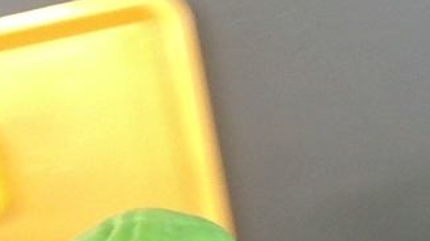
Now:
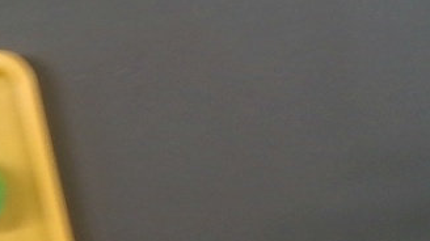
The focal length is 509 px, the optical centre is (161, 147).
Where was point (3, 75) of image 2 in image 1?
[150, 17]
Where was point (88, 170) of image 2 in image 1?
[241, 131]
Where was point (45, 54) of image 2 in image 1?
out of view
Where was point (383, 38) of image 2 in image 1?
out of view
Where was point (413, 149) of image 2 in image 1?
out of view
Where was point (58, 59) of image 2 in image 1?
out of view
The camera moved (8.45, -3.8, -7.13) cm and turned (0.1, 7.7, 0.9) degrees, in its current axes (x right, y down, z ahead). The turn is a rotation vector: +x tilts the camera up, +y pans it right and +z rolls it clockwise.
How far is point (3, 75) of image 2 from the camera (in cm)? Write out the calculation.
In image 1: (150, 17)
Lens distortion: small
Without the rotation = (150, 17) rotated by (-0.1, -7.7, -0.9) degrees = (79, 17)
Parallax in x = 79 - 3 = 76 px
Pixels from centre = 79 - 161 = -82 px
Depth = (focal length × move right - pixels from centre × move ahead) / parallax = (509 × 8.45 - (-82) × (-7.13)) / 76 = (4301.05 - 584.66) / 76 = 3716.39 / 76 = 48.9 cm
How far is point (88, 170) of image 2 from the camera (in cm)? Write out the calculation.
In image 1: (241, 131)
Lens distortion: small
Without the rotation = (241, 131) rotated by (-0.1, -7.7, -0.9) degrees = (172, 131)
Parallax in x = 172 - 88 = 84 px
Pixels from centre = 172 - 161 = 11 px
Depth = (focal length × move right - pixels from centre × move ahead) / parallax = (509 × 8.45 - 11 × (-7.13)) / 84 = (4301.05 - (-78.43)) / 84 = 4379.48 / 84 = 52.1 cm
